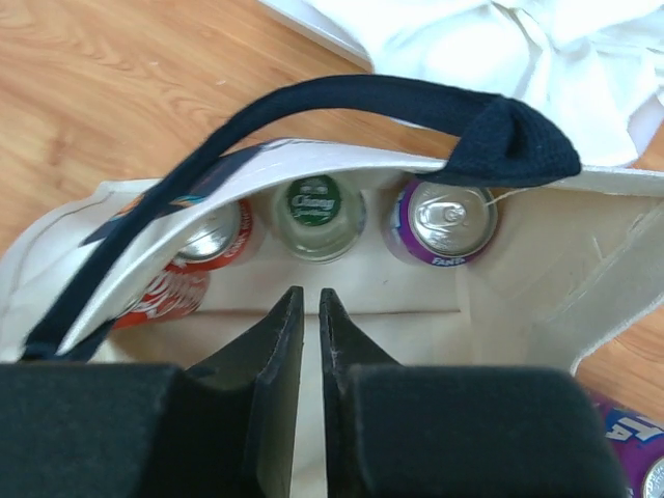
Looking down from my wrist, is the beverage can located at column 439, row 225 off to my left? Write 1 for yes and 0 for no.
0

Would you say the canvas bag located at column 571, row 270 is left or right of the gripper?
Right.

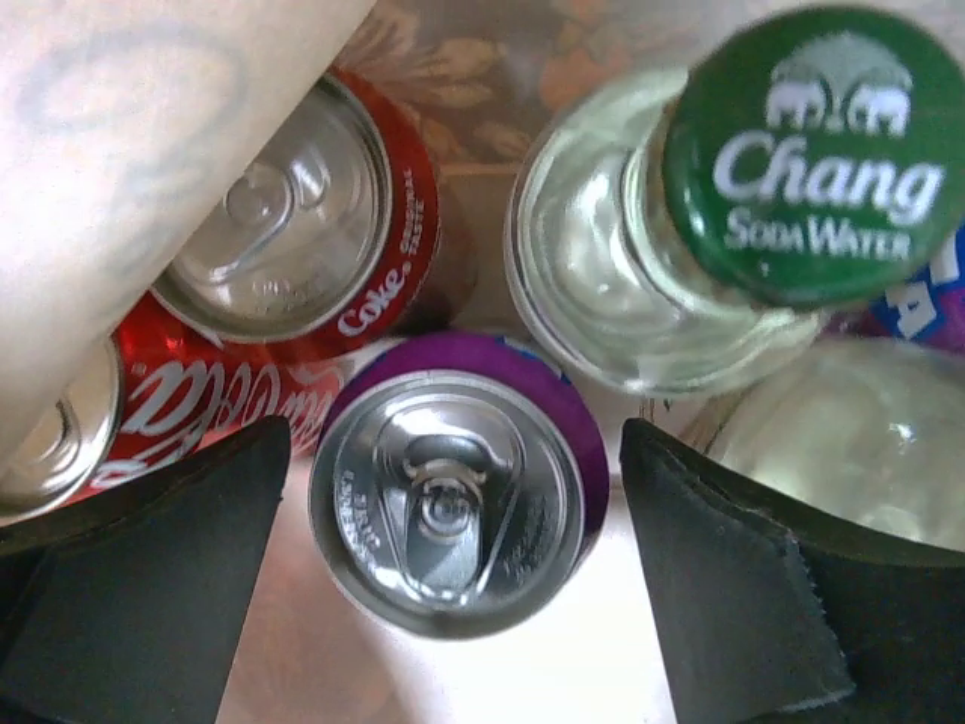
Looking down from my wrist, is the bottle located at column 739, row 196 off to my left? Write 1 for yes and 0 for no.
0

